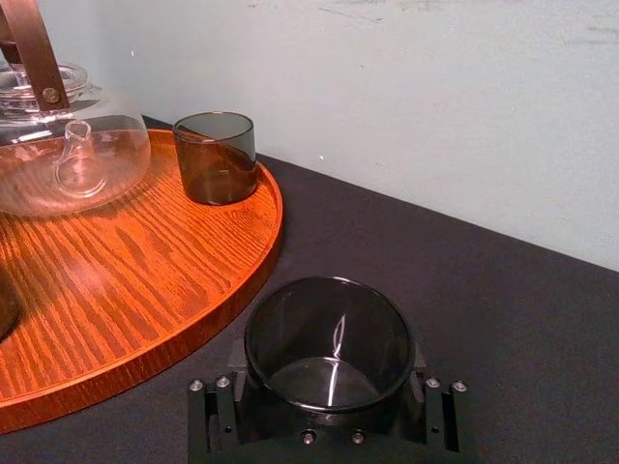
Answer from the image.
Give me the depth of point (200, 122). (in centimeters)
Approximately 33.5 cm.
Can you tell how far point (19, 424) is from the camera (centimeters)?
Approximately 16.7 cm.
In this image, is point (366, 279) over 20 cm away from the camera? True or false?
True.
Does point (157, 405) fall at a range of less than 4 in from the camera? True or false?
False.
